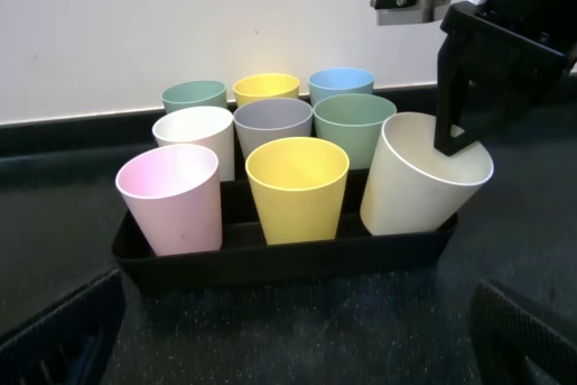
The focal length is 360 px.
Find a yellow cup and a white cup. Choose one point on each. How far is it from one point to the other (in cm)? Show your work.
Yellow cup: pixel (298, 165), depth: about 33.3 cm
White cup: pixel (422, 182), depth: about 25.4 cm
Gap in the image plane: about 8.4 cm
Depth gap = 33.3 - 25.4 = 7.9 cm
Straight-line distance = sqrt(gap in the image plane^2 + depth gap^2) = sqrt(8.4^2 + 7.9^2) = 11.5 cm
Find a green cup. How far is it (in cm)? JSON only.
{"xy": [350, 115], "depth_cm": 41.0}
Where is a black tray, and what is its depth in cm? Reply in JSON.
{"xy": [248, 262], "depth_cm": 29.0}
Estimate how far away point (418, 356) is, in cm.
24.8
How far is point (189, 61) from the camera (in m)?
0.539
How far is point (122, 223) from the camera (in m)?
0.312
